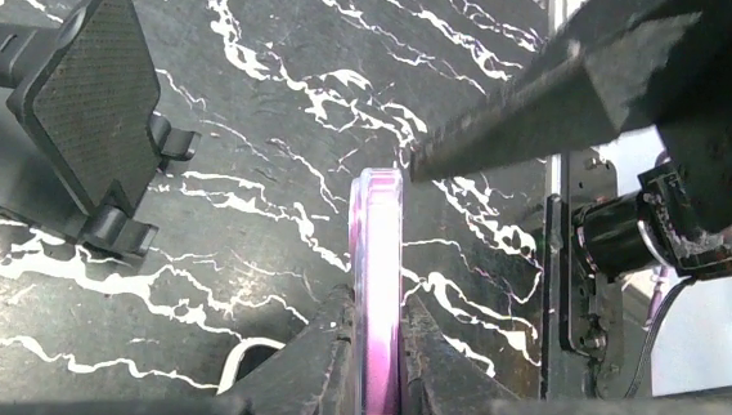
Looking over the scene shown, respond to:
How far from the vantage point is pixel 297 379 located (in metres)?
0.085

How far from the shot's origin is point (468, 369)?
0.291 ft

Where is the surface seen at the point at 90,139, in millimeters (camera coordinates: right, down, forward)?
(-100, -24, 207)

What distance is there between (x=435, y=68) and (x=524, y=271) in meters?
0.170

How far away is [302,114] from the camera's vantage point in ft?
1.141

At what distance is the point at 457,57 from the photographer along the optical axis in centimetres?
45.6

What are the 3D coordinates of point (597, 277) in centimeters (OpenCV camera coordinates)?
(18.9, 5.7, 44.4)

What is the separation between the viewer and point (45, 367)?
22.9 cm

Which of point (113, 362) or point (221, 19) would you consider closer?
point (113, 362)

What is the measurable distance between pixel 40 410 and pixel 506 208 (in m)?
0.414

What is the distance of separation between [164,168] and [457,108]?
234 millimetres

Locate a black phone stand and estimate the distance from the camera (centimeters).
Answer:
(98, 101), 20.6 centimeters

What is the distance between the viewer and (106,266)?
10.05 inches

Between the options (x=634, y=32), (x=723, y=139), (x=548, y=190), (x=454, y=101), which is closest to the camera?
(x=634, y=32)

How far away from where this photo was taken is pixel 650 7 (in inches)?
4.53

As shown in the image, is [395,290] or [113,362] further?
[113,362]

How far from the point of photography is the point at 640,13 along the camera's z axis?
0.383ft
